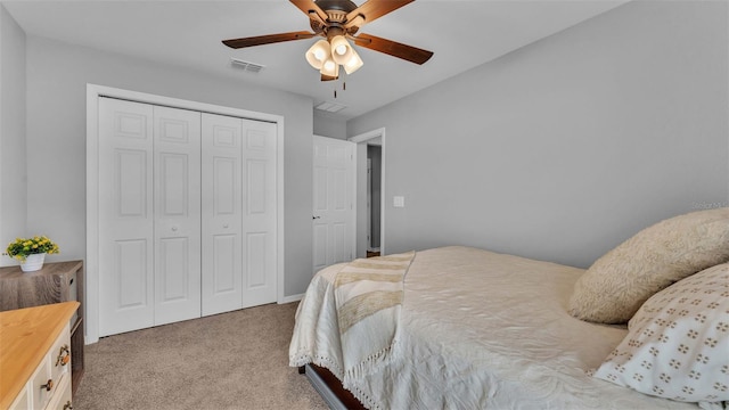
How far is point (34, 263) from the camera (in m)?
1.749
